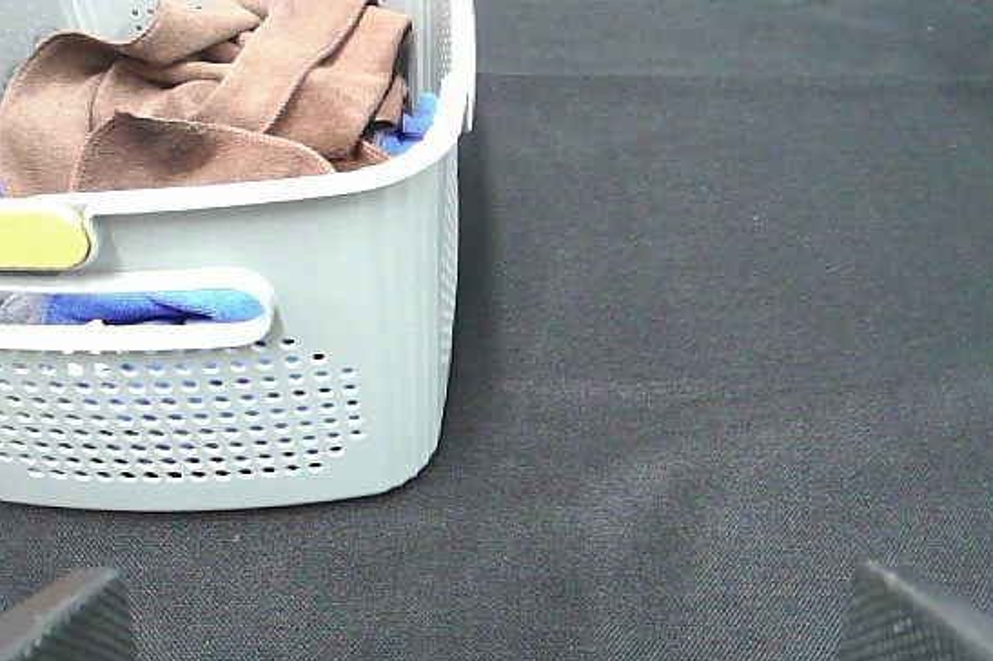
Q1. If the image is split into two equal columns numbered 0 and 1 from the right, which holds the blue cloth at (184,302), column 0 or column 1?
(1) column 0
(2) column 1
A1. 2

Q2. A puck slides from the towel at (202,91) horizontally toward the right border of the image. Will it go over the image's central vertical line?
(1) no
(2) yes
A2. 2

